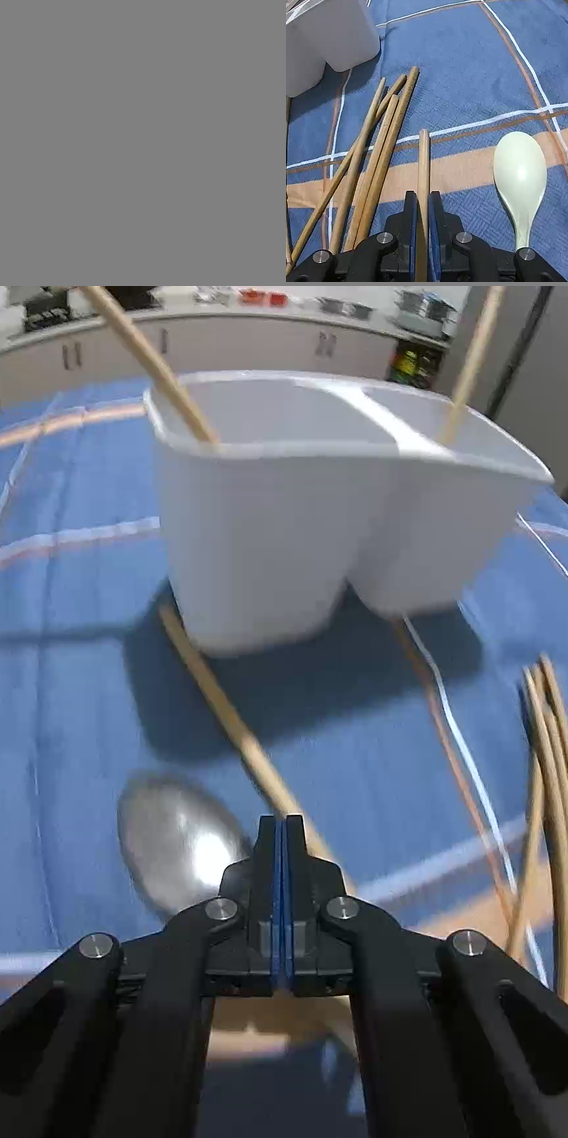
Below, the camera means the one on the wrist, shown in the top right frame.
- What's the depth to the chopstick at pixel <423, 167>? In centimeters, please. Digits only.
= 13.9
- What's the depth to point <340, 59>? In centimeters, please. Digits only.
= 19.8
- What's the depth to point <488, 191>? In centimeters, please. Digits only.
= 12.3
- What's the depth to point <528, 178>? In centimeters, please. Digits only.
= 11.5
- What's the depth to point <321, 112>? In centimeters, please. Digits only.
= 20.1
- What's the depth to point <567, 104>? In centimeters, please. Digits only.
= 13.5
